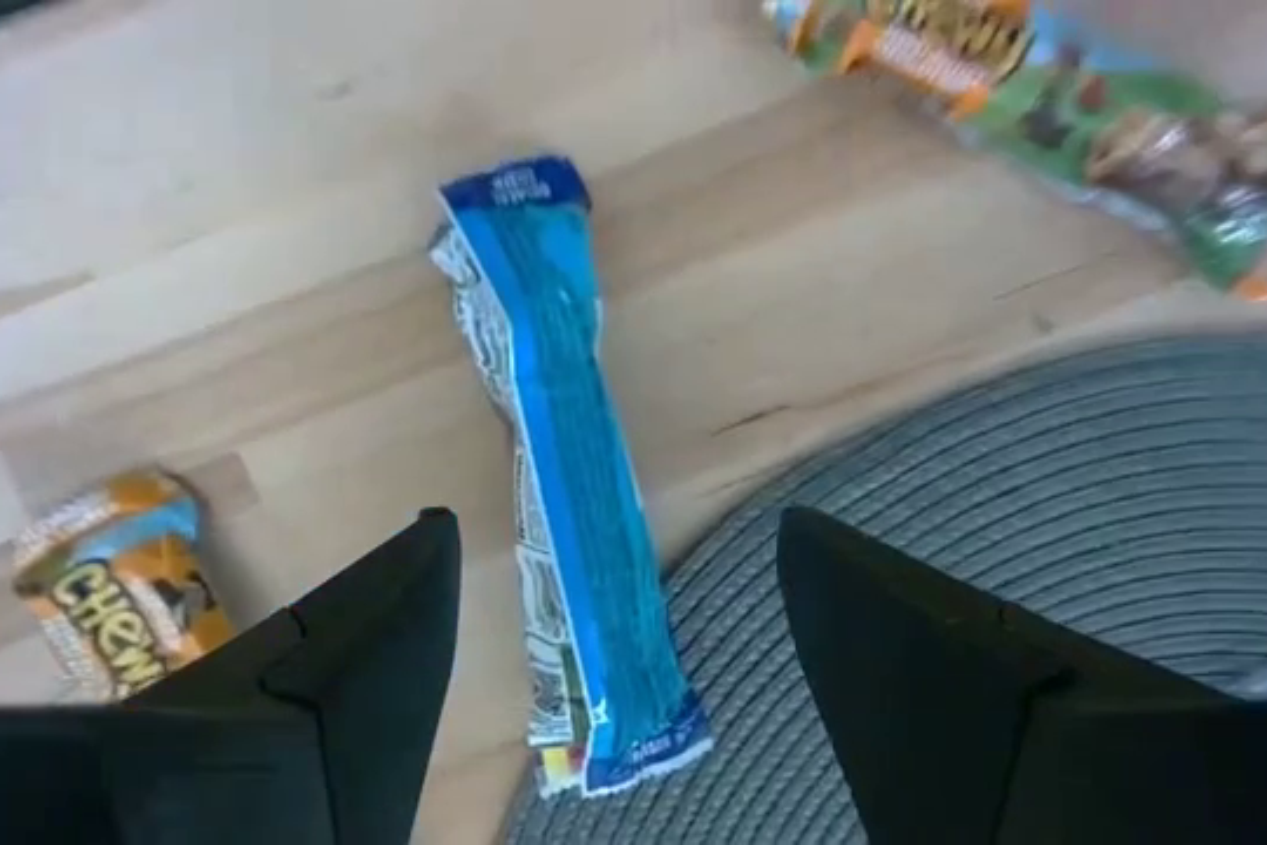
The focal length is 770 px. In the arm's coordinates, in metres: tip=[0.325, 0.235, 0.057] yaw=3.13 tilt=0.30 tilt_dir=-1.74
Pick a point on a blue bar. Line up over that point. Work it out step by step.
Blue bar: pixel (568, 576)
Going straight down, the gripper lands at: (610, 497)
Error right in the picture ≈ -0.008 m
Error up in the picture ≈ -0.015 m
Picture right, in the arm's axes = (cos(yaw), sin(yaw)) = (cos(3.13), sin(3.13)) = (-1.000, 0.012)
Picture up, in the arm's axes = (-sin(yaw), cos(yaw)) = (-0.012, -1.000)
Move = error right * picture right + error up * picture up = -0.008 * (-1.000, 0.012) + (-0.015) * (-0.012, -1.000) = (0.008, 0.015) m
Goal = tip + move = (0.325, 0.235) + (0.008, 0.015) = (0.333, 0.250) m
Distance to move = sqrt(0.008^2 + 0.015^2) = 0.017 m
Lined up already (within 0.02 m)? 0.017 < 0.02, so yes
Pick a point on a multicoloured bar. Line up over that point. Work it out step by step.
Multicoloured bar: pixel (1040, 69)
Going straight down, the gripper lands at: (610, 497)
Error right in the picture ≈ 0.083 m
Error up in the picture ≈ 0.082 m
Picture right, in the arm's axes = (cos(yaw), sin(yaw)) = (cos(3.13), sin(3.13)) = (-1.000, 0.012)
Picture up, in the arm's axes = (-sin(yaw), cos(yaw)) = (-0.012, -1.000)
Move = error right * picture right + error up * picture up = 0.083 * (-1.000, 0.012) + 0.082 * (-0.012, -1.000) = (-0.084, -0.081) m
Goal = tip + move = (0.325, 0.235) + (-0.084, -0.081) = (0.241, 0.154) m
Distance to move = sqrt((-0.084)^2 + (-0.081)^2) = 0.117 m
Lined up already (within 0.02 m)? 0.117 >= 0.02, so no
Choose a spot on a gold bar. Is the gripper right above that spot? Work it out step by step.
Gold bar: pixel (116, 576)
Going straight down, the gripper lands at: (610, 497)
Error right in the picture ≈ -0.097 m
Error up in the picture ≈ -0.016 m
Picture right, in the arm's axes = (cos(yaw), sin(yaw)) = (cos(3.13), sin(3.13)) = (-1.000, 0.012)
Picture up, in the arm's axes = (-sin(yaw), cos(yaw)) = (-0.012, -1.000)
Move = error right * picture right + error up * picture up = -0.097 * (-1.000, 0.012) + (-0.016) * (-0.012, -1.000) = (0.097, 0.015) m
Goal = tip + move = (0.325, 0.235) + (0.097, 0.015) = (0.422, 0.250) m
Distance to move = sqrt(0.097^2 + 0.015^2) = 0.098 m
Lined up (within 0.02 m)? 0.098 >= 0.02, so no
